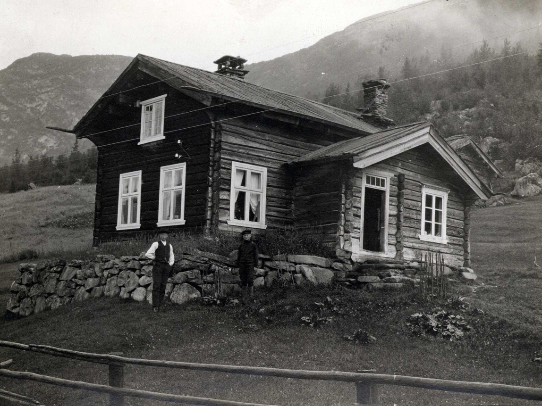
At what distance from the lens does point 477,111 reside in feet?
44.1

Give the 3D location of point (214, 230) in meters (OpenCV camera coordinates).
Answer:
(-1.41, 0.68, 15.18)

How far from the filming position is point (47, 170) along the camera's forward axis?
18.7 meters

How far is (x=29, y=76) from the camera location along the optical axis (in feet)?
44.0

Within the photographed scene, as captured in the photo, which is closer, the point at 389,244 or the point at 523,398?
the point at 523,398

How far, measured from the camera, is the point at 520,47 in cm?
1019

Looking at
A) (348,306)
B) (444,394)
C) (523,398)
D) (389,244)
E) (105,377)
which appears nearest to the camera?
(523,398)

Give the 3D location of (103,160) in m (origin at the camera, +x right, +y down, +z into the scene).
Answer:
(-5.13, -1.32, 18.80)

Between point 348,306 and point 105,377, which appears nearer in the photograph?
point 105,377

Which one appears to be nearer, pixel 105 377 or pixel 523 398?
pixel 523 398

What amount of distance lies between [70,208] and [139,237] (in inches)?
98.4

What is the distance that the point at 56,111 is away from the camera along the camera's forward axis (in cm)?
1650

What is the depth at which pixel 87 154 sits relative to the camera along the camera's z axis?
81.8 feet

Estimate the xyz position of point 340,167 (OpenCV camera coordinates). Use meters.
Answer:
(1.78, -0.92, 15.74)

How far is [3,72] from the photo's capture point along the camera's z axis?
40.5 feet

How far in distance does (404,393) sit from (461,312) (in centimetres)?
418

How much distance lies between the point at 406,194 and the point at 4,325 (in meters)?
10.4

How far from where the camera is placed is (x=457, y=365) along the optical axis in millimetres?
9107

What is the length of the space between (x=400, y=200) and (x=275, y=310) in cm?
604

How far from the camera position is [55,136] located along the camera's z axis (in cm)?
1896

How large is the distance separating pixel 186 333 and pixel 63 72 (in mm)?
6707

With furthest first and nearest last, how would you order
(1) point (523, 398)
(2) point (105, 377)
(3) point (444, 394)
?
(2) point (105, 377) > (3) point (444, 394) > (1) point (523, 398)

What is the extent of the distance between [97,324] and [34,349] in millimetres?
2700
